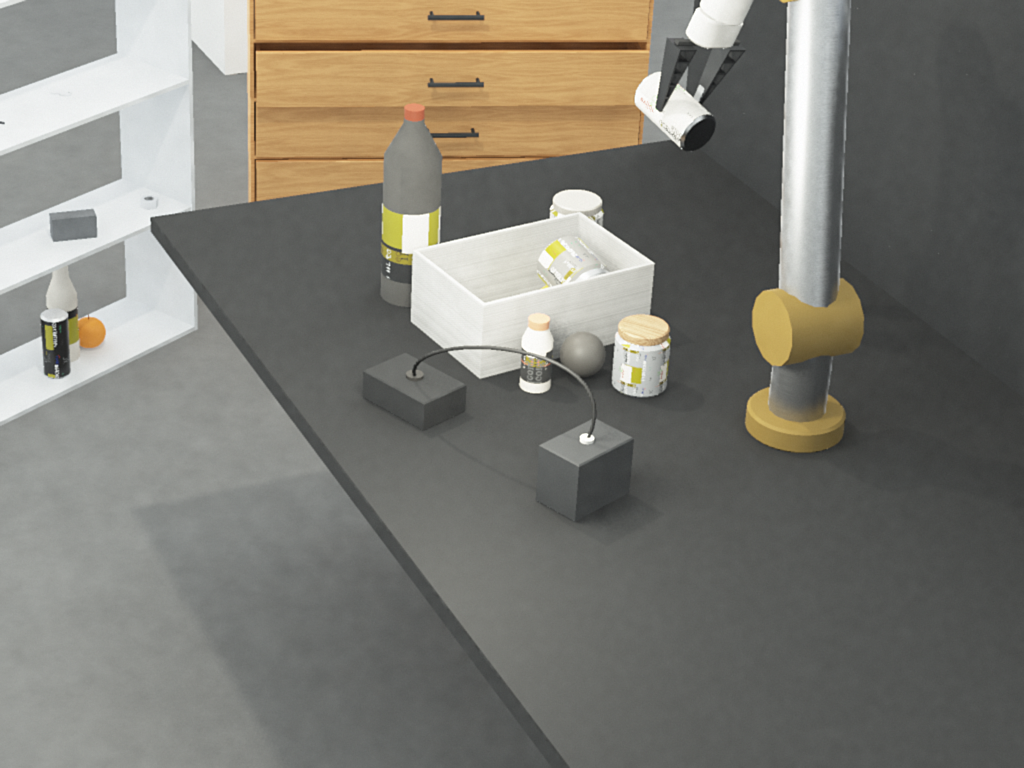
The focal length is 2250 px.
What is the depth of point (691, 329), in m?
3.434
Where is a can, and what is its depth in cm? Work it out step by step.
Position in the image: (676, 114)
Opposite edges: (643, 81), (706, 141)
Size in pixels = sqrt((706 - 643)**2 + (141 - 81)**2) = 87 px
Actual size ~ 13.2 cm
Distance = focal length * actual size / size in pixels = 2250 * 13.2 / 87 = 341.4 cm
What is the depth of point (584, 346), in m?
3.246
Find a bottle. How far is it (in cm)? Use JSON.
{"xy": [540, 344], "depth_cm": 320.2}
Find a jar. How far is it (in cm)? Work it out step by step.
Position in the image: (641, 356)
Opposite edges: (638, 397), (645, 315)
Size in pixels = sqrt((645 - 638)**2 + (397 - 315)**2) = 82 px
Actual size ~ 11.9 cm
Distance = focal length * actual size / size in pixels = 2250 * 11.9 / 82 = 326.5 cm
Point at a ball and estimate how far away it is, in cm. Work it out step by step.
Position in the image: (583, 353)
Opposite edges: (565, 341), (602, 365)
Size in pixels = sqrt((602 - 565)**2 + (365 - 341)**2) = 44 px
Actual size ~ 6.4 cm
Distance = focal length * actual size / size in pixels = 2250 * 6.4 / 44 = 327.3 cm
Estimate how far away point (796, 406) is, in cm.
312.2
